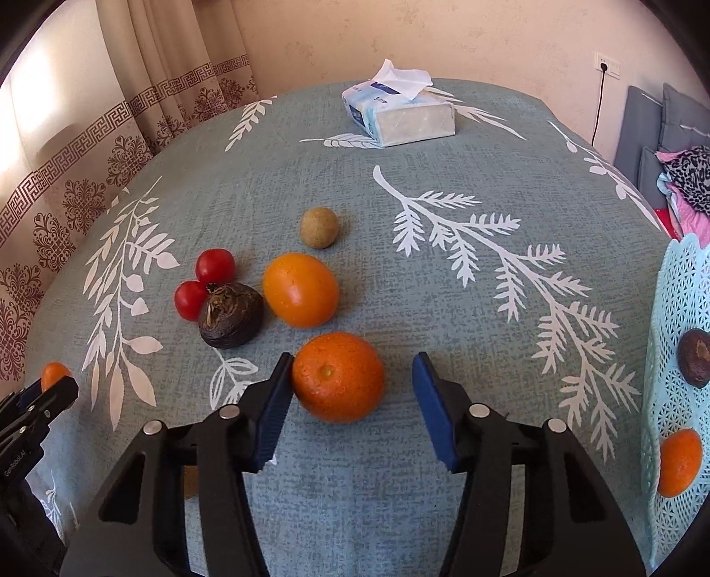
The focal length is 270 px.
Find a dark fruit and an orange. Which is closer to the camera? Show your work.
Dark fruit: at (233, 309), depth ≈ 13.7 cm
Orange: at (338, 373), depth ≈ 9.8 cm
Compare the depths: 9.8 < 13.7
Closer to the camera: orange
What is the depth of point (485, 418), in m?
0.070
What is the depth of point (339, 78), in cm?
80.1
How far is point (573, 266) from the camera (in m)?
0.137
